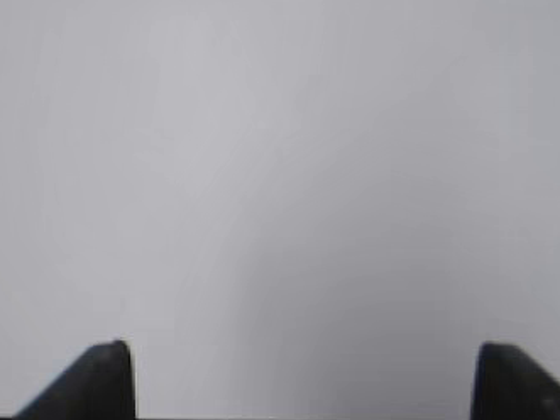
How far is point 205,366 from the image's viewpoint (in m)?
0.341

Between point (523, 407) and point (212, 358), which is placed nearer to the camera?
point (523, 407)

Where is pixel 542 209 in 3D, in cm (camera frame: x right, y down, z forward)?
(10.9, 0.0, 34.6)

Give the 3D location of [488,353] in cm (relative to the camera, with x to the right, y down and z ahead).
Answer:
(2.8, 1.9, 11.5)

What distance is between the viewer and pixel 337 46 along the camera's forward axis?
35.5 cm

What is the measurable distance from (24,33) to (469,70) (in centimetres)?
19.2

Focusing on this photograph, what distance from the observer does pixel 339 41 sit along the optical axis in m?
0.355

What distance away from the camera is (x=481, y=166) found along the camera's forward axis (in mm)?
349

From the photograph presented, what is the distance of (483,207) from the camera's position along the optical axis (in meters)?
0.347

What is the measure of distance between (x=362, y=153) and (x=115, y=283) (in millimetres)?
116

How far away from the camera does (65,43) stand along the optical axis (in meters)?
0.357

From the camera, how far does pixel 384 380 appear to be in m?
0.339

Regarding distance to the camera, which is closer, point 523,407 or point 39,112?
point 523,407

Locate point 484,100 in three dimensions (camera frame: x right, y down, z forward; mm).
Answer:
(87, -46, 352)

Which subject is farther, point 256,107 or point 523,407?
point 256,107

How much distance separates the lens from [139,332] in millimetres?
343

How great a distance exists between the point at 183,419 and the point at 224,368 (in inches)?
1.01

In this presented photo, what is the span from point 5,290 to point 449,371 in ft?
0.604

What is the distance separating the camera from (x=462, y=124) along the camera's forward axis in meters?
0.351

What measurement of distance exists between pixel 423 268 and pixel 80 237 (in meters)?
0.143
